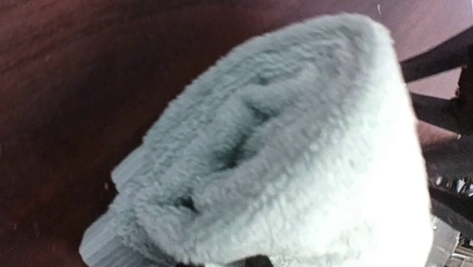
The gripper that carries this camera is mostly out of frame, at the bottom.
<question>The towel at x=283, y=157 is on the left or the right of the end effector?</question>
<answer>right</answer>
